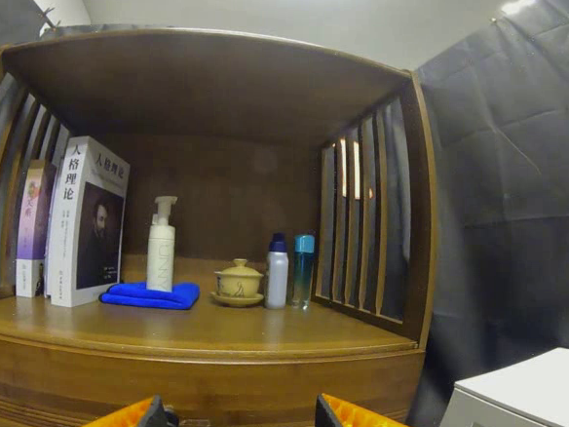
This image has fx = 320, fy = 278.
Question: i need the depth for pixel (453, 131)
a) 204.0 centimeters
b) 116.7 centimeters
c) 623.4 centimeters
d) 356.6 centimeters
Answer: b

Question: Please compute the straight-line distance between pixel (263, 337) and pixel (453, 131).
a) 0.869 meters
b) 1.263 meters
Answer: b

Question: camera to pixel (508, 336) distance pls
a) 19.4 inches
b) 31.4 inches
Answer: b

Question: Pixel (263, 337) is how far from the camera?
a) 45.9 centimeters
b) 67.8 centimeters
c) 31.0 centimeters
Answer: c

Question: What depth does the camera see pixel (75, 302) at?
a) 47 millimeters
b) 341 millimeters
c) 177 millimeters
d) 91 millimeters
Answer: b

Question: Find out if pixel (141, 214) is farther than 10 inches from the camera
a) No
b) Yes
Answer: b

